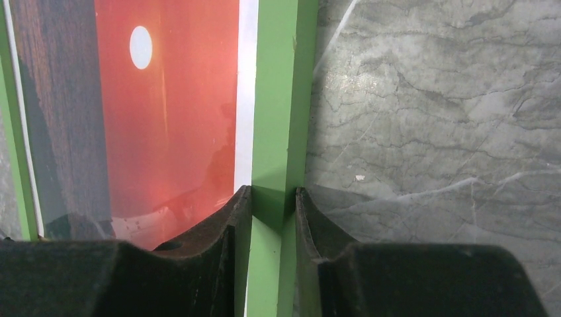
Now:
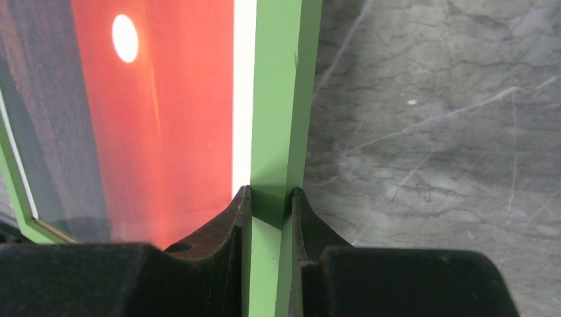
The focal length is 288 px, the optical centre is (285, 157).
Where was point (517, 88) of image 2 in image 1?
[476, 180]
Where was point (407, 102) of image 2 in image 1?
[355, 176]
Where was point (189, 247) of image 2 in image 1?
on the gripper
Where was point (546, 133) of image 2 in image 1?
[512, 240]
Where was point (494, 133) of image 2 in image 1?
[451, 228]
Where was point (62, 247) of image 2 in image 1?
on the gripper
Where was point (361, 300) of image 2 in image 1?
on the gripper
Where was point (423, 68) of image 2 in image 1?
[371, 141]
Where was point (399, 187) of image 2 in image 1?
hidden
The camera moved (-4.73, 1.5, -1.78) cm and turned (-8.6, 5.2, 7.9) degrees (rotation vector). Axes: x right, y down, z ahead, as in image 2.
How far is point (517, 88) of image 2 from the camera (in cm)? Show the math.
In image 1: (476, 180)
Lens distortion: small
Corrected for the turn = (476, 180) rotated by (8.6, -5.2, -7.9) degrees = (440, 113)
Parallax in x = 440 - 517 = -77 px
Pixels from centre = 440 - 285 = 155 px
Depth = (focal length * move right - pixels from centre * move ahead) / parallax = (288 * (-4.73) - 155 * (-1.78)) / (-77) = (-1362.24 - (-275.9)) / (-77) = -1086.34 / (-77) = 14.1 cm
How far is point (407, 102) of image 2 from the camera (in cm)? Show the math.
In image 1: (355, 176)
Lens distortion: small
Corrected for the turn = (355, 176) rotated by (8.6, -5.2, -7.9) degrees = (327, 125)
Parallax in x = 327 - 407 = -80 px
Pixels from centre = 327 - 285 = 42 px
Depth = (focal length * move right - pixels from centre * move ahead) / parallax = (288 * (-4.73) - 42 * (-1.78)) / (-80) = (-1362.24 - (-74.76)) / (-80) = -1287.48 / (-80) = 16.1 cm
